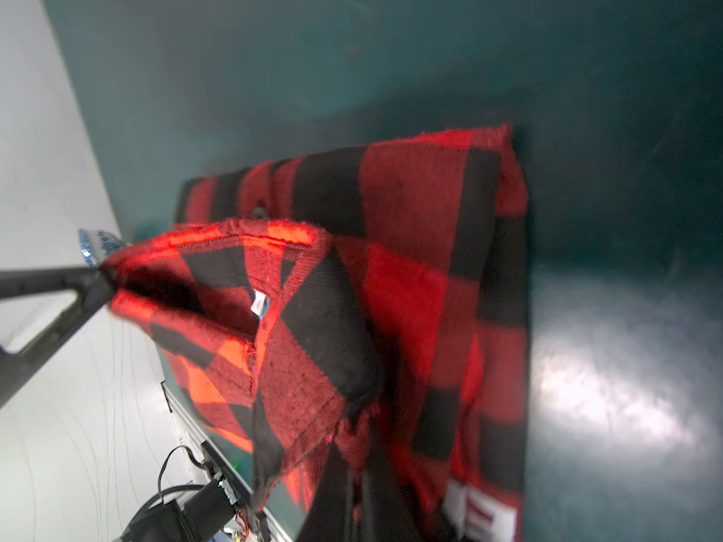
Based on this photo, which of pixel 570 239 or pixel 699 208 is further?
pixel 570 239

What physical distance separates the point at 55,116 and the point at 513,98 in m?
0.703

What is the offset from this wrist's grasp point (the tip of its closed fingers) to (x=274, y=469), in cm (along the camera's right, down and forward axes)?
(-2.6, 1.8, 1.3)

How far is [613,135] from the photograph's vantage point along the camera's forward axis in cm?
8.9

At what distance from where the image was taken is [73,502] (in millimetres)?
601

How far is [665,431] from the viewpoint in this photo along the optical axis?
0.334ft

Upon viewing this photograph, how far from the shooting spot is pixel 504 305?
0.120 meters

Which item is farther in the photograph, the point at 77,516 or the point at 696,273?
the point at 77,516

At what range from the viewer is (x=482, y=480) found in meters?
0.142

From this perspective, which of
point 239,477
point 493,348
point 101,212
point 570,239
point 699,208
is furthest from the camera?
point 101,212

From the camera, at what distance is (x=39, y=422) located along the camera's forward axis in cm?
53.9

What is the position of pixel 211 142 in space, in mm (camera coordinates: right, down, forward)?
(-120, -97, 236)

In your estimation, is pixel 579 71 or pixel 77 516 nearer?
pixel 579 71

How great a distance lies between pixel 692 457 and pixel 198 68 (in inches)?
12.58

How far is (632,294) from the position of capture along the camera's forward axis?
9.7 centimetres

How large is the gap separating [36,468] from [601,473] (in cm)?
86.2

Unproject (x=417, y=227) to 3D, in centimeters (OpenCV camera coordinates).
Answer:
(2.0, -1.5, 11.1)

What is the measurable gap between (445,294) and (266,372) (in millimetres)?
70

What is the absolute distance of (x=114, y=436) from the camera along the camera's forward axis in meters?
0.635

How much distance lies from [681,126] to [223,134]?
239 millimetres

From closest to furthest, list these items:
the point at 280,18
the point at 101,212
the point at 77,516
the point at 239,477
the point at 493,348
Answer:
the point at 493,348, the point at 280,18, the point at 239,477, the point at 101,212, the point at 77,516

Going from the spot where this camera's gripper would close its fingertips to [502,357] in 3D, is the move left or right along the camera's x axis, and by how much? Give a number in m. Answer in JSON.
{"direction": "right", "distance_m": 0.061}

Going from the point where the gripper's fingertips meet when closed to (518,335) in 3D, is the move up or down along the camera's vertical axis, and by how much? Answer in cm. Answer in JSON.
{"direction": "up", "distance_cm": 2.5}

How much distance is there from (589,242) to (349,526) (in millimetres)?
101

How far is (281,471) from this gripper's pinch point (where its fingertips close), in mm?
30

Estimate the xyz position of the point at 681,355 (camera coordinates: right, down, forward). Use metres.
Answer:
(0.094, 0.023, 0.094)

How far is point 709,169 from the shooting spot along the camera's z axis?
0.080 meters
